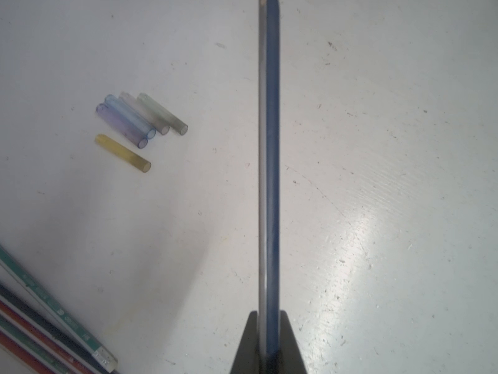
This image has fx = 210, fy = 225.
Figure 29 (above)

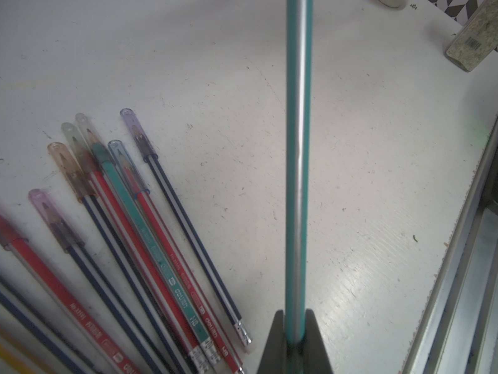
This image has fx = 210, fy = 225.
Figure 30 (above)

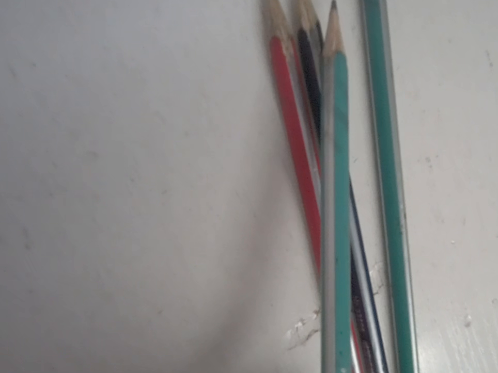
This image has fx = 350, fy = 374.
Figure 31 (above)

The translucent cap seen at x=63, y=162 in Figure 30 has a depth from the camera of 18.1cm.
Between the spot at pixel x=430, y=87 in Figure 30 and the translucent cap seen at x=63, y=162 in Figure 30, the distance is 41.1cm.
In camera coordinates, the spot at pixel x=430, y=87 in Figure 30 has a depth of 26.2cm.
